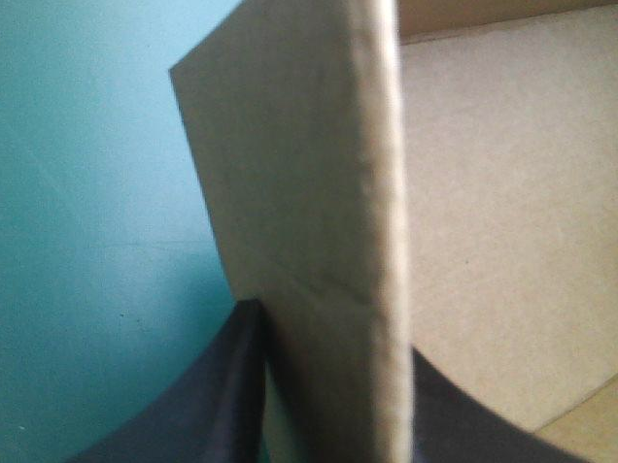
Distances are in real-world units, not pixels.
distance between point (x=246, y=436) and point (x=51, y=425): 21.3 centimeters
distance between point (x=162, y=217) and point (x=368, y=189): 24.8 centimeters
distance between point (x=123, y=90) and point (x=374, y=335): 28.8 centimeters
